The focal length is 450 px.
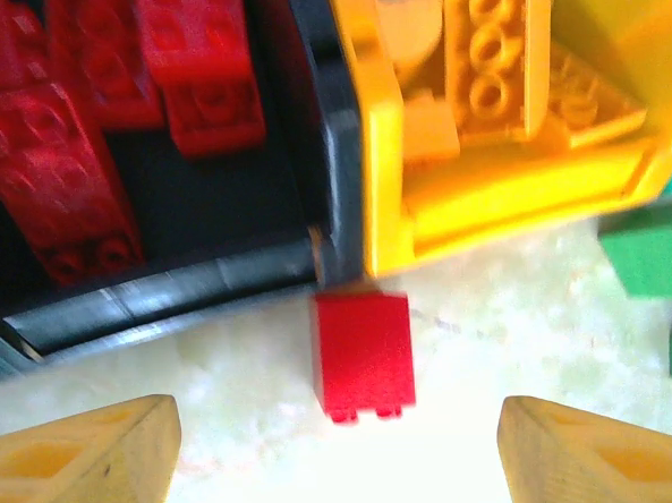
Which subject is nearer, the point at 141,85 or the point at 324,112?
the point at 324,112

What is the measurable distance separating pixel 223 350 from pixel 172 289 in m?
0.048

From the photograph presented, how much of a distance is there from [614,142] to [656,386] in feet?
0.387

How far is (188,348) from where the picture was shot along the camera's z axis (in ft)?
0.563

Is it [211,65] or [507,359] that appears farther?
[507,359]

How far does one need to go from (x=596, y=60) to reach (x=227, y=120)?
5.62 inches

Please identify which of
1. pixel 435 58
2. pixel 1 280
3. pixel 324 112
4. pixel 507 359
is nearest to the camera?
pixel 324 112

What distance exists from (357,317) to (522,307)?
8.6 cm

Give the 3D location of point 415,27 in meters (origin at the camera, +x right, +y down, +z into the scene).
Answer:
(0.028, -0.080, 0.158)

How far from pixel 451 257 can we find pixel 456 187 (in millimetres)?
52

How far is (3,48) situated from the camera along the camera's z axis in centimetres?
13.8

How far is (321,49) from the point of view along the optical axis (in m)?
0.107

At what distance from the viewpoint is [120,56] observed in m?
0.152

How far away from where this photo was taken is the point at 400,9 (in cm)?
15.7

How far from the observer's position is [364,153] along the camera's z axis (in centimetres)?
11.6

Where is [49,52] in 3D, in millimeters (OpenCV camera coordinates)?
(-97, -67, 148)

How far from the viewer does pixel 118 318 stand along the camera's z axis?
5.34 inches

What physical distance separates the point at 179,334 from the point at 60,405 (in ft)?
0.161

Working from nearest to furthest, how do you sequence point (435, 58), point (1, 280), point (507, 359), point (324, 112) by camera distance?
point (324, 112), point (1, 280), point (435, 58), point (507, 359)

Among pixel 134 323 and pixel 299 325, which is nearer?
pixel 134 323

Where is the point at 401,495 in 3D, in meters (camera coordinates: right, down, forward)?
(0.027, 0.099, 0.179)

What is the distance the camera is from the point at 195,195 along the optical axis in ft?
0.570

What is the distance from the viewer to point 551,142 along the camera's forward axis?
0.517ft
